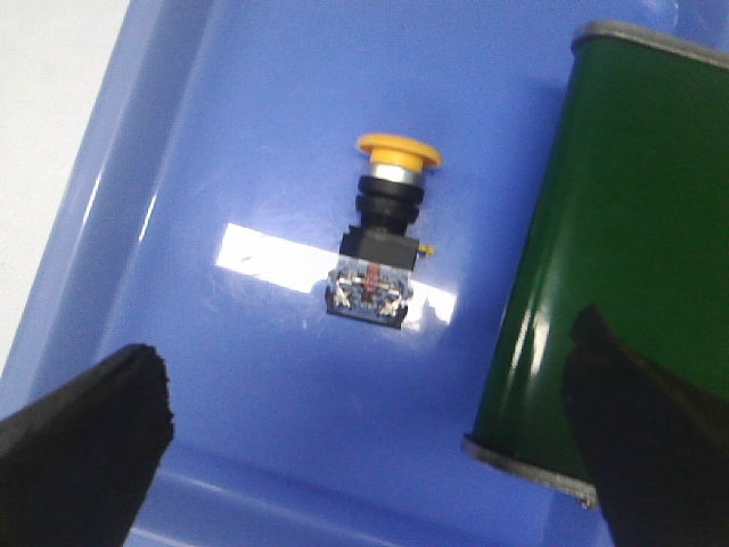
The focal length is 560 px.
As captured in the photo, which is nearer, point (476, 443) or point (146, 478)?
point (146, 478)

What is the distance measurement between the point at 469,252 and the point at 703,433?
0.643 feet

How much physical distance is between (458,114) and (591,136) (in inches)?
3.17

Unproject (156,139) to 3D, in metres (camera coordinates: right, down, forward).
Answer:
(-0.097, -0.050, 0.260)

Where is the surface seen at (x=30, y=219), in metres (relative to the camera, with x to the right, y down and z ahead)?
(-0.156, -0.013, 0.262)

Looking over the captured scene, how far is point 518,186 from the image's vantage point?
0.872 ft

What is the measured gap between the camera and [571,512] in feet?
0.805

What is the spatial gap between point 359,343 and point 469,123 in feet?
0.386

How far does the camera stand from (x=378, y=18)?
0.276 m

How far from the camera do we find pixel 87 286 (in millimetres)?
241

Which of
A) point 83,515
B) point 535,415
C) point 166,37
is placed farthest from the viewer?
point 166,37

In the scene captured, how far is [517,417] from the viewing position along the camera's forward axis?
19.3 centimetres

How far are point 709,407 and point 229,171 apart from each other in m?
0.230

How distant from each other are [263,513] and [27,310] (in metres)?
0.132

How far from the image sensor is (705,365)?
0.644ft

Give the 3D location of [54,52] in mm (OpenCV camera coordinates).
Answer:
(-149, -93, 270)

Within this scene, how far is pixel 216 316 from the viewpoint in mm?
260

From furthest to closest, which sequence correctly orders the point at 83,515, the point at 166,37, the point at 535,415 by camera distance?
1. the point at 166,37
2. the point at 535,415
3. the point at 83,515

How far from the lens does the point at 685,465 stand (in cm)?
7.2

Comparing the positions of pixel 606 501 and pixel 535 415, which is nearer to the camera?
pixel 606 501

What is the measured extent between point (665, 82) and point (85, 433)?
213 millimetres

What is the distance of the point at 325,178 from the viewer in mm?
268

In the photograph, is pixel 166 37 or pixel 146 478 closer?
pixel 146 478
